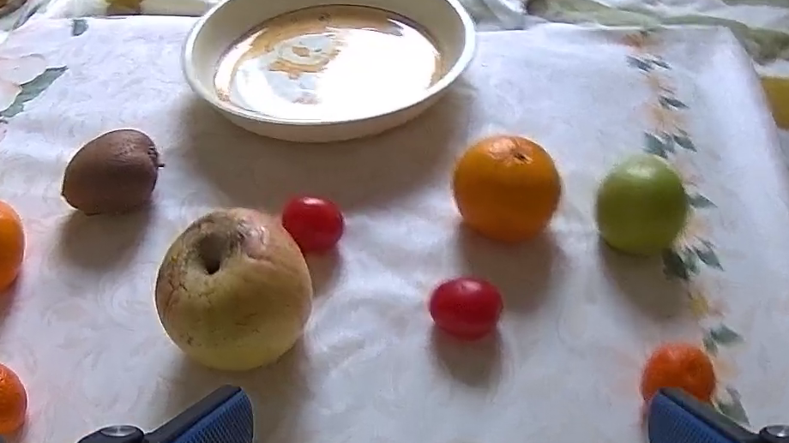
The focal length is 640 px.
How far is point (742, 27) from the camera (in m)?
0.83
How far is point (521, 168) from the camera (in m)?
0.32
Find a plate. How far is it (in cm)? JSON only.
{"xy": [334, 52], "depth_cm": 43.7}
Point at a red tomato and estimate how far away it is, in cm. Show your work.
Location: (463, 308)
Edge pixels: (431, 294), (498, 319)
Span in the image = sqrt((498 - 431)^2 + (319 - 294)^2) = 72 px
Real span ≈ 3.3 cm
Distance = focal length * real span / span in the image = 640 * 3.3 / 72 = 29.3 cm
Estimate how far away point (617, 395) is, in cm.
28.7
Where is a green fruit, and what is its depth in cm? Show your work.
Location: (640, 204)
Edge pixels: (626, 252), (658, 157)
Span in the image = sqrt((658 - 626)^2 + (252 - 157)^2) = 100 px
Real span ≈ 5.3 cm
Distance = focal length * real span / span in the image = 640 * 5.3 / 100 = 33.9 cm
